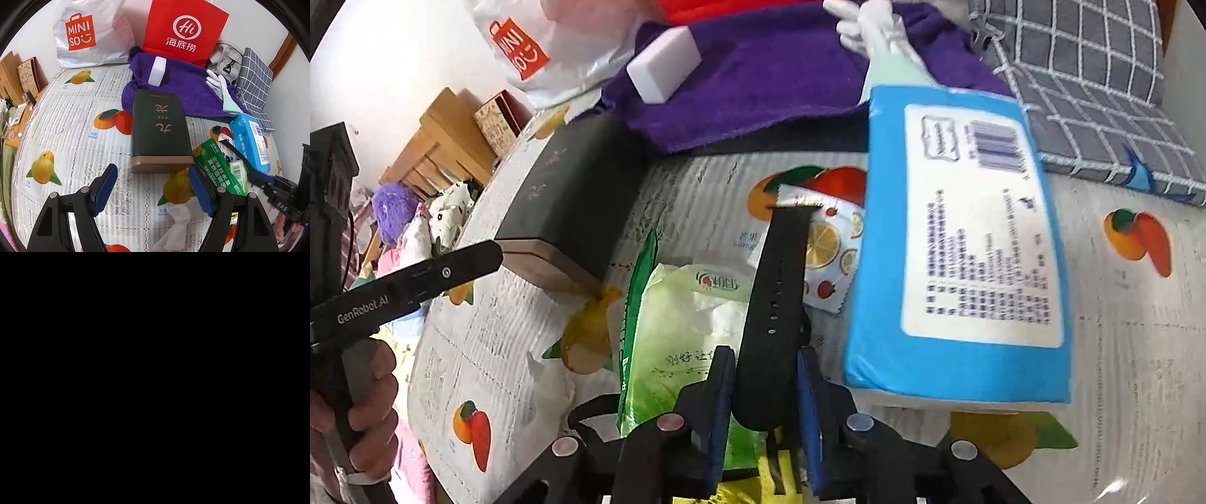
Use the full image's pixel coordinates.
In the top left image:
Looking through the camera, the white sponge block at [157, 71] is about 0.24 m away.
The distance between the camera and the crumpled white tissue at [174, 226] comes out to 0.14 m.
When the green bag at [215, 165] and the purple towel at [184, 85] are compared by distance to the camera, the closer is the green bag.
Seen from the camera, the white glove at [219, 83] lies at a depth of 0.30 m.
